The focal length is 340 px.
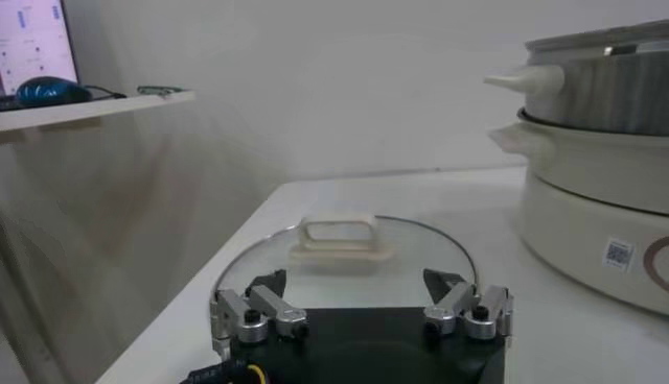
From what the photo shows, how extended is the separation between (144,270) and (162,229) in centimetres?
14.8

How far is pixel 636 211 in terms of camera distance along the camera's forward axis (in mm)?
255

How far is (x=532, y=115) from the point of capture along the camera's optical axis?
337mm

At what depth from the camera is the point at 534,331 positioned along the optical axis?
0.28 meters

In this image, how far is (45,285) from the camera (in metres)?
0.96

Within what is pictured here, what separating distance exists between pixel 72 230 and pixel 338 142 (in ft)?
2.41

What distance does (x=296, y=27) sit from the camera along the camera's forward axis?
0.64 metres

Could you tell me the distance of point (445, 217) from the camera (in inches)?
19.39

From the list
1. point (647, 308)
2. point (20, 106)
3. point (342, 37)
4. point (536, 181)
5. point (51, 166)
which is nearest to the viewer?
point (647, 308)

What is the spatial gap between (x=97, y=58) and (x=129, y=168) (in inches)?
9.42

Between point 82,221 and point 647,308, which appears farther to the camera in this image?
point 82,221

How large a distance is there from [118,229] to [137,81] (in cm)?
37.5

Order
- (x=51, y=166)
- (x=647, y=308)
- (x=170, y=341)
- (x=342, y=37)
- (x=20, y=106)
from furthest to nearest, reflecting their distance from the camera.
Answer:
(x=51, y=166), (x=342, y=37), (x=20, y=106), (x=170, y=341), (x=647, y=308)

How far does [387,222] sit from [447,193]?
5.97 inches

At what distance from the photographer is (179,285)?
0.90 meters

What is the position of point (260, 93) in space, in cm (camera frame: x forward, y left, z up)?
(69.3, 15.6, 20.6)

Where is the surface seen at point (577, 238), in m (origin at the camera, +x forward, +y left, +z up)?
(0.297, -0.209, -0.038)

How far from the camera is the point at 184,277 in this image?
2.894 feet

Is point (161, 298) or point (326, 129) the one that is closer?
point (326, 129)

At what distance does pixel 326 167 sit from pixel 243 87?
235 millimetres

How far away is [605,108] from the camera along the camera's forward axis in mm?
253

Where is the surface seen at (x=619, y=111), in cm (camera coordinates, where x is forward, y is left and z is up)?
(24.5, -20.3, 6.1)

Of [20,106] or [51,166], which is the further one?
[51,166]
